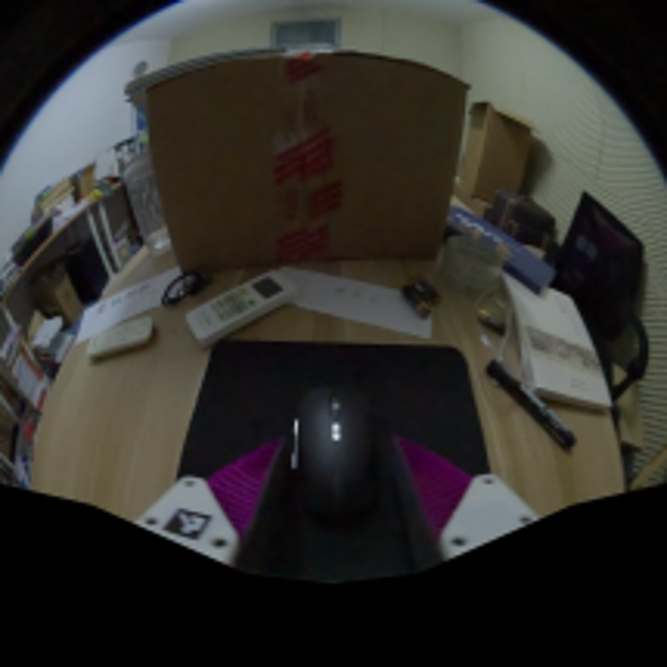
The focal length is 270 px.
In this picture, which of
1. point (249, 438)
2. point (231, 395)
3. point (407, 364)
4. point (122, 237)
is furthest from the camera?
point (122, 237)

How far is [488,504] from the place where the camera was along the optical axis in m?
0.080

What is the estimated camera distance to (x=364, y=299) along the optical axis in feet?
1.101

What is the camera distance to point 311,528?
15.2cm

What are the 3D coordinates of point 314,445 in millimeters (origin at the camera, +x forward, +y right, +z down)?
(168, -12, 73)

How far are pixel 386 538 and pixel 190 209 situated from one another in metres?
0.405

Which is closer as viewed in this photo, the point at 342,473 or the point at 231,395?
the point at 342,473

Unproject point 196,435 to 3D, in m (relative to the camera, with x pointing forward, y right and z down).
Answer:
(0.197, -0.115, 0.086)

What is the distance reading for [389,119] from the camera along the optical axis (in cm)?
24.0

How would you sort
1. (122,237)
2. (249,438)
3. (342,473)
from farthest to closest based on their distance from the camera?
1. (122,237)
2. (249,438)
3. (342,473)

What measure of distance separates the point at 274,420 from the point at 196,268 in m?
0.273

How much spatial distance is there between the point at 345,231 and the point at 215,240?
0.180m

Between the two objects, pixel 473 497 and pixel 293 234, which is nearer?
pixel 473 497

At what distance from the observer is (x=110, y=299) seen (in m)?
0.333

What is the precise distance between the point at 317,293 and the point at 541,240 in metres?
1.707

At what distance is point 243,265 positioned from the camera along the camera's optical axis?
37.1 centimetres

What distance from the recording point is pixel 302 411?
194 millimetres

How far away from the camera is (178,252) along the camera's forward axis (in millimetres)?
334

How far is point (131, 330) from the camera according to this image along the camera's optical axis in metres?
0.267

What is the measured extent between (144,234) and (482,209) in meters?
1.916

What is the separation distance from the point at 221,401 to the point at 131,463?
0.374 feet

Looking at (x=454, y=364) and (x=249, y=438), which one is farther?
(x=454, y=364)

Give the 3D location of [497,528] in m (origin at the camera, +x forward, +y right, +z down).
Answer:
(0.063, 0.059, 0.070)
